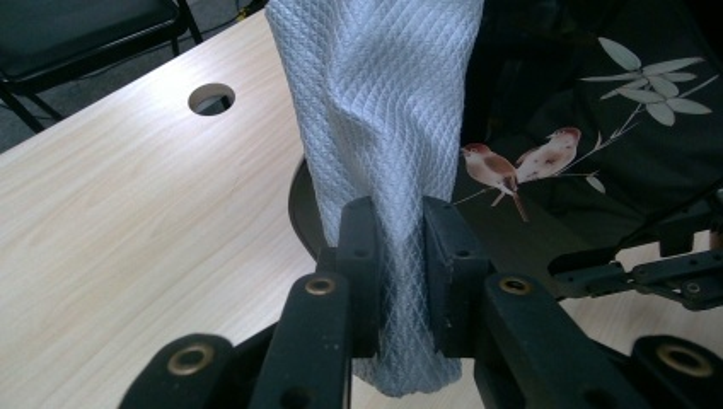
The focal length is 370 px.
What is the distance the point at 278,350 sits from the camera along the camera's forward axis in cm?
5.3

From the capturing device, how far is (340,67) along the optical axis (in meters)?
0.090

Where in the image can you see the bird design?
[556, 152]

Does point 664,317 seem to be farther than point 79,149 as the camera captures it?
No

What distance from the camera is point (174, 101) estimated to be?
39.5 centimetres

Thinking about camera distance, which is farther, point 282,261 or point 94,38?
point 94,38

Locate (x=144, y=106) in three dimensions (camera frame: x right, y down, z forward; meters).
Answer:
(-0.230, -0.104, 0.389)

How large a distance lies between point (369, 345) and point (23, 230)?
1.232 feet

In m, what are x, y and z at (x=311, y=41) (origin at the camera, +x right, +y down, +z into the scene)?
(-0.013, -0.042, 0.095)

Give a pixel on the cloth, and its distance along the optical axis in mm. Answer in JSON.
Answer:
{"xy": [384, 128], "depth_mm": 89}

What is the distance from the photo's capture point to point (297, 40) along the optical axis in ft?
0.313

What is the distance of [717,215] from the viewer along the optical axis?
0.199 metres

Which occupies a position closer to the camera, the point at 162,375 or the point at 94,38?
the point at 162,375

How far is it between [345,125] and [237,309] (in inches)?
9.57

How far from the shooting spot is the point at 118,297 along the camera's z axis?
0.953 ft

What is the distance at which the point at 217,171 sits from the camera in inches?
13.91

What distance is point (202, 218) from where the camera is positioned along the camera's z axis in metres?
0.328

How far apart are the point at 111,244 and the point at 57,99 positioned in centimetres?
127.4

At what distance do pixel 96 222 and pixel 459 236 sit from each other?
0.351 m
